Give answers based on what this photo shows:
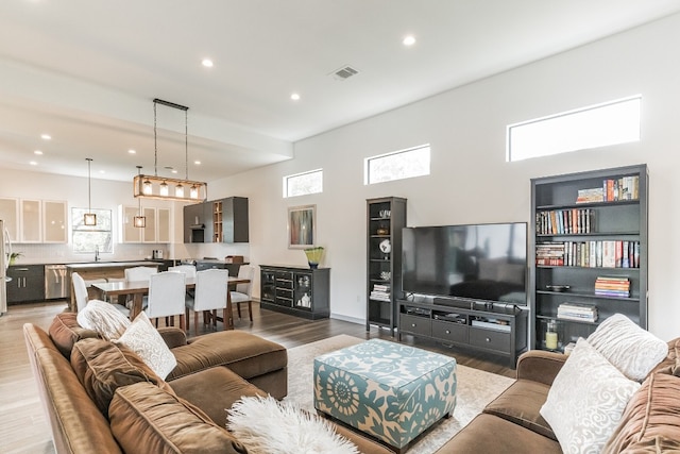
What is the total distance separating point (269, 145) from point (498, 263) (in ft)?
14.9

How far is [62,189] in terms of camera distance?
28.5 ft

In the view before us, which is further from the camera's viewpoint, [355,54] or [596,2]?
[355,54]

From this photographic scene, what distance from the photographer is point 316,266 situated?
20.4 feet

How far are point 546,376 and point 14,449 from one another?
3.48m

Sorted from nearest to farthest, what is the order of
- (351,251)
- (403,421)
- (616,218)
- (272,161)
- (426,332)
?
(403,421), (616,218), (426,332), (351,251), (272,161)

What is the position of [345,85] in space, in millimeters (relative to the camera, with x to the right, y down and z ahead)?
(75, -1806, 4531)

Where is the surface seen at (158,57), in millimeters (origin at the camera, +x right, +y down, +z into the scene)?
(-1930, -1800, 3777)

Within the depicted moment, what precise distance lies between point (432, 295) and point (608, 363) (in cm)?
296

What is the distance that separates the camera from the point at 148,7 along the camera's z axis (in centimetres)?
299

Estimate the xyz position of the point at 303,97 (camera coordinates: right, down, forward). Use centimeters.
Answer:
(-50, -179, 488)

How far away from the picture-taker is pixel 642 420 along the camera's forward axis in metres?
1.01

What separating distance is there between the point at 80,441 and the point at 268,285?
6167 mm

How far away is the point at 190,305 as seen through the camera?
16.6ft

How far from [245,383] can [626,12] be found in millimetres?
4354

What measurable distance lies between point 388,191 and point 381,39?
2365 mm

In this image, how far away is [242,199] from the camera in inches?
326

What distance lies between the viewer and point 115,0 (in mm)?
2889

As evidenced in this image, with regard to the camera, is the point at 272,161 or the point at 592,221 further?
the point at 272,161

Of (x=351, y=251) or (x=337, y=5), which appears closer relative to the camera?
(x=337, y=5)

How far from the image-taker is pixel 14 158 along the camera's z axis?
7.17 metres

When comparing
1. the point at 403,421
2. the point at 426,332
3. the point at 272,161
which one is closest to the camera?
the point at 403,421

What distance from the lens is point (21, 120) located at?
4.73 m
